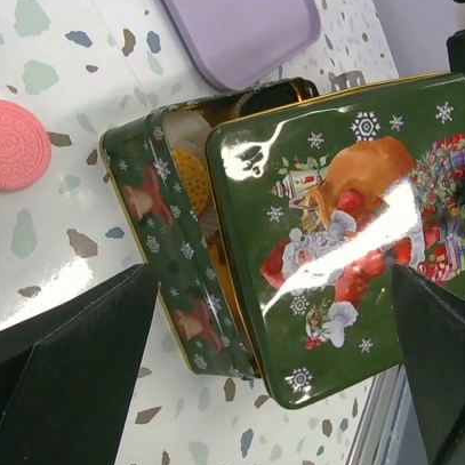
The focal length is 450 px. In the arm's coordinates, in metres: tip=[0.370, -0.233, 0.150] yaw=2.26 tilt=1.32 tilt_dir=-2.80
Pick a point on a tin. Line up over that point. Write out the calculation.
Tin: pixel (159, 253)
Going straight down, the gripper lands at: (60, 294)
Error right in the picture ≈ 0.046 m
Error up in the picture ≈ 0.027 m
Picture right, in the arm's axes = (cos(yaw), sin(yaw)) = (cos(2.26), sin(2.26)) = (-0.636, 0.772)
Picture up, in the arm's axes = (-sin(yaw), cos(yaw)) = (-0.772, -0.636)
Move = error right × picture right + error up × picture up = 0.046 × (-0.636, 0.772) + 0.027 × (-0.772, -0.636) = (-0.050, 0.018) m
New position = tip + move = (0.370, -0.233) + (-0.050, 0.018) = (0.320, -0.215) m
Length of the move = √((-0.050)² + 0.018²) = 0.053 m
Lined up before the move (within 0.02 m)? 0.053 ≥ 0.02, so no
